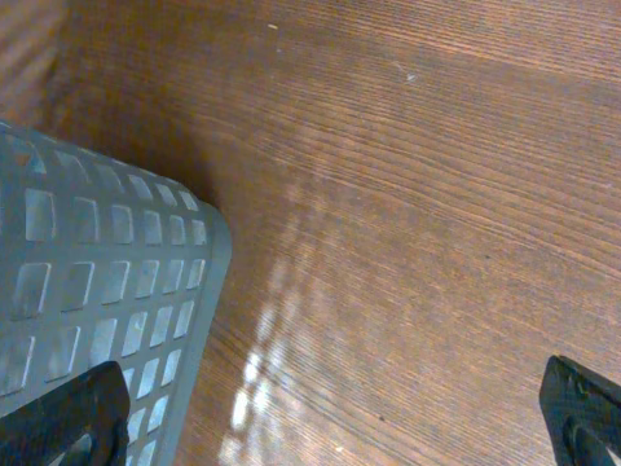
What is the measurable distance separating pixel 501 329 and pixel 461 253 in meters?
0.053

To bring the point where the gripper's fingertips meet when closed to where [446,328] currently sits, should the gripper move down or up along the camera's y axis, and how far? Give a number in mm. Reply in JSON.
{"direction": "down", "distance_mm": 28}

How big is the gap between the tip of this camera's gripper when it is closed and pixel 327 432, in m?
0.237

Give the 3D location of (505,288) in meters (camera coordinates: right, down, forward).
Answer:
(0.121, 0.034, 0.253)

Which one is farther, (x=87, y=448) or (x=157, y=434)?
(x=157, y=434)

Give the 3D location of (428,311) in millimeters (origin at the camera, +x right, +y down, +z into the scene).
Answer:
(79, 52, 275)

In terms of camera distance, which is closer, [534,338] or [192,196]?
[534,338]

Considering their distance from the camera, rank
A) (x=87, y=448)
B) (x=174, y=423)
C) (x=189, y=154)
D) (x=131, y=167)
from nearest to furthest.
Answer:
(x=87, y=448) < (x=131, y=167) < (x=174, y=423) < (x=189, y=154)

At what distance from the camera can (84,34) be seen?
463mm

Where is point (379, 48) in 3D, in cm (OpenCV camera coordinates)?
(5.1, -13.4, 30.3)

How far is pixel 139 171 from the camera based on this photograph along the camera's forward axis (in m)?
0.272

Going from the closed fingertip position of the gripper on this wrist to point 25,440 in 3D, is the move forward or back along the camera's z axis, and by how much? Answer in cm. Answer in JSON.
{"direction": "back", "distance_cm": 2.7}

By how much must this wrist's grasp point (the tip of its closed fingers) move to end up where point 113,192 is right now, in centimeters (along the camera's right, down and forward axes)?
(-11.0, -5.6, 13.5)

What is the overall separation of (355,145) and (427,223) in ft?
0.259

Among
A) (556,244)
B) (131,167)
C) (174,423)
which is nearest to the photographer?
(556,244)

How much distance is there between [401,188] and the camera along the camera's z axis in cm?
28.8

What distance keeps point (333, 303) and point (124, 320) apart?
0.450 ft

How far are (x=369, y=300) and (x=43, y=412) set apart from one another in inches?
9.43

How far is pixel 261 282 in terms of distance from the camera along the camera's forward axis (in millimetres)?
338

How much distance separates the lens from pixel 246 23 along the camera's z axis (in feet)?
1.187

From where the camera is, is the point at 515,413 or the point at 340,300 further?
the point at 340,300

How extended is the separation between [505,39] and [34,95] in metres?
0.501

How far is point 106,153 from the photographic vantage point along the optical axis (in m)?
0.433

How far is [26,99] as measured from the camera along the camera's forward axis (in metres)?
0.506

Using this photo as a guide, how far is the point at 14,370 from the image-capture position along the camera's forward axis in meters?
0.192

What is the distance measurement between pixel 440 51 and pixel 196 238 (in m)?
0.212

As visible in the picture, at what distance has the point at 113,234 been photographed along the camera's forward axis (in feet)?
0.741
